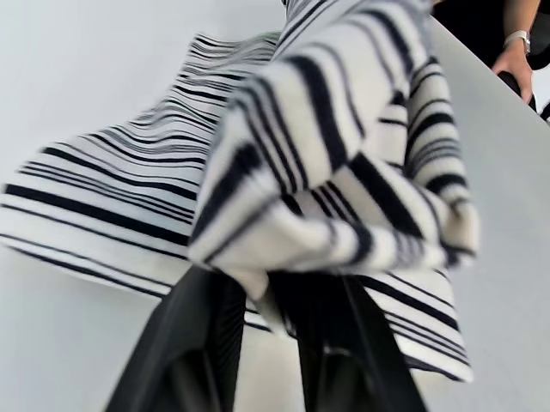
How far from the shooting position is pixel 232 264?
6.3 cm

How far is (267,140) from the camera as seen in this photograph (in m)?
0.059

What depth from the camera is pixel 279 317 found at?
7.6 centimetres

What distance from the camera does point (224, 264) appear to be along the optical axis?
64 millimetres

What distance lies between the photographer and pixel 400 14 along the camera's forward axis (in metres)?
0.062

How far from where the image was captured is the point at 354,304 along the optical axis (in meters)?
0.059

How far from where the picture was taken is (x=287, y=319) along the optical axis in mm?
73
